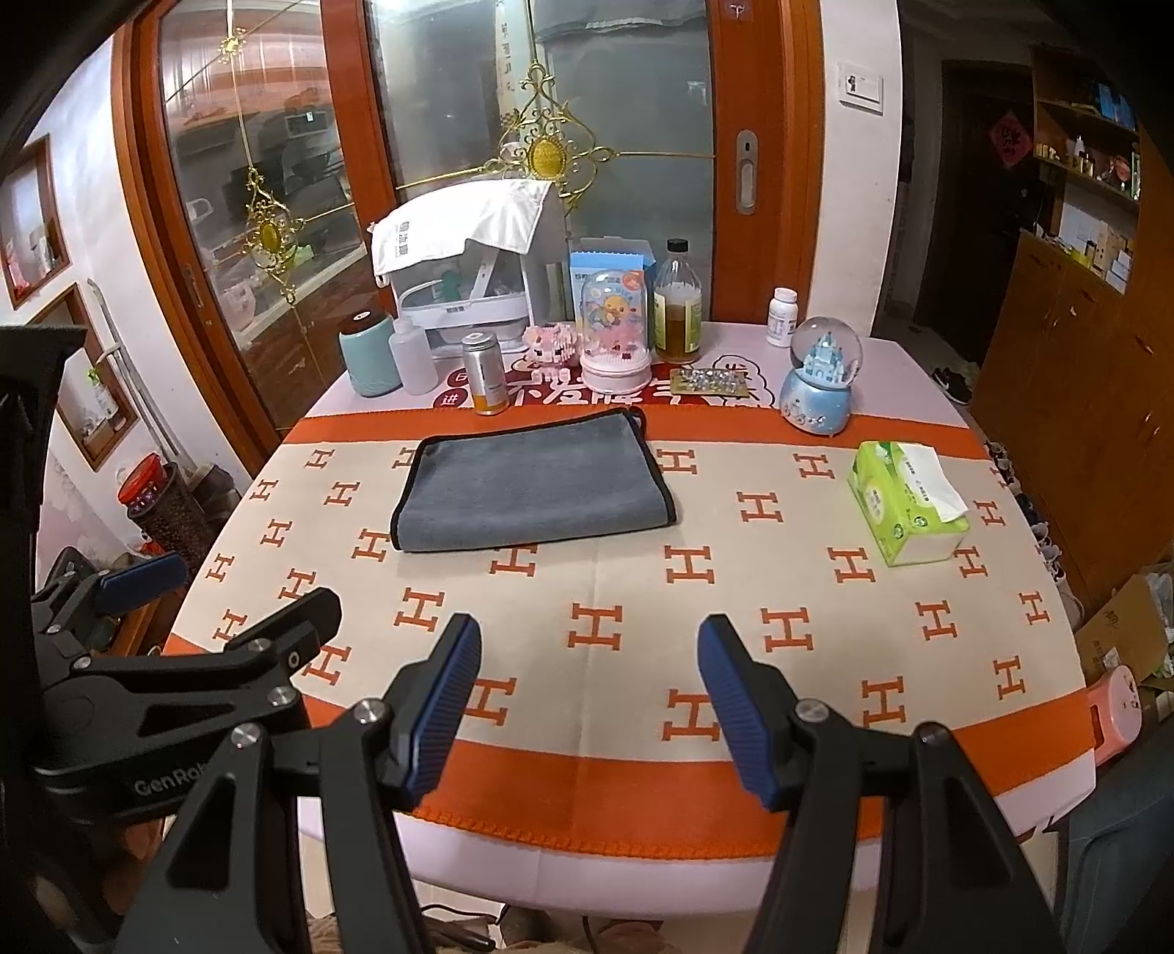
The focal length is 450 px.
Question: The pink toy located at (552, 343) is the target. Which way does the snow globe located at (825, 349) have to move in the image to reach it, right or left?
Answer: left

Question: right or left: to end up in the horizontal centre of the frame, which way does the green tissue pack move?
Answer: left

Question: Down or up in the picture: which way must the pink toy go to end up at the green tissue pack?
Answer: down

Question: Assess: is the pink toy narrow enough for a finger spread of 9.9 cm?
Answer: yes

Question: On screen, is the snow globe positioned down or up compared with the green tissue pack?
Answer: up

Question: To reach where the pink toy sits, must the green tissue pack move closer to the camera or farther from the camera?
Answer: farther

